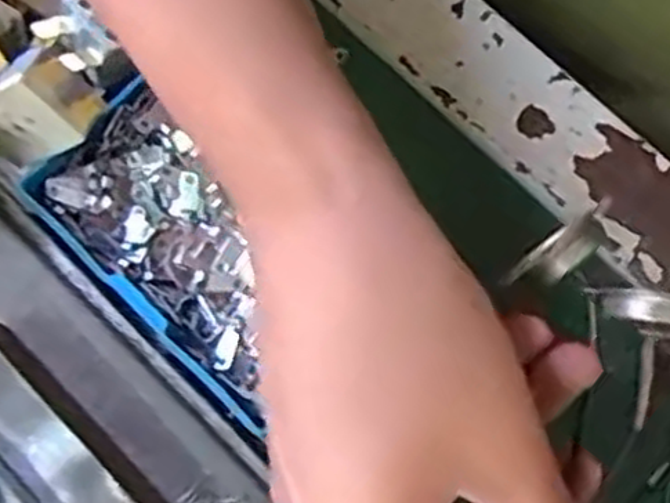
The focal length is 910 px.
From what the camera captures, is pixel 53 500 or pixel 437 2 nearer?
pixel 53 500

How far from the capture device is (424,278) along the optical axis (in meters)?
0.202

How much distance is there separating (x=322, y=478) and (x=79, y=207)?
0.144m

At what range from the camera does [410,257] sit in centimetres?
20.1

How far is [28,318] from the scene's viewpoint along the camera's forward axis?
28.1cm

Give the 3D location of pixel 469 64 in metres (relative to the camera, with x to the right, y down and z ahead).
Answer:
(0.047, -0.065, 0.320)

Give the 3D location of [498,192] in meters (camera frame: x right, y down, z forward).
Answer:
(0.056, -0.020, 0.311)

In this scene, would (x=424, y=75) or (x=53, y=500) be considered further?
(x=424, y=75)

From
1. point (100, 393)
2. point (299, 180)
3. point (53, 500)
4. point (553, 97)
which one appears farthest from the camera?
point (553, 97)

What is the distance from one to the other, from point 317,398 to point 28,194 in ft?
0.460

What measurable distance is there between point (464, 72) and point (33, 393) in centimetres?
17.7

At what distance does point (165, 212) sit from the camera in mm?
306

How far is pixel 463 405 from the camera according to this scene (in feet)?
0.660

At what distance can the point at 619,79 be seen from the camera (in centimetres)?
34.8

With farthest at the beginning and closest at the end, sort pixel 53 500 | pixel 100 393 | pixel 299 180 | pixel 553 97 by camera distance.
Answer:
pixel 553 97, pixel 100 393, pixel 53 500, pixel 299 180

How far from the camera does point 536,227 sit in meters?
0.308

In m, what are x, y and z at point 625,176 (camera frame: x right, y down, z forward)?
(0.099, -0.026, 0.310)

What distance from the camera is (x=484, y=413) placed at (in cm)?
20.3

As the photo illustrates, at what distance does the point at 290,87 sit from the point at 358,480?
0.087 meters

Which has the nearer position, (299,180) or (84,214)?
(299,180)

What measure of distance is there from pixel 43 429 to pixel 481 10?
20.2 cm

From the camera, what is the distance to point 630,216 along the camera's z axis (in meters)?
0.310

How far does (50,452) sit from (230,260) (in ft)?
0.285
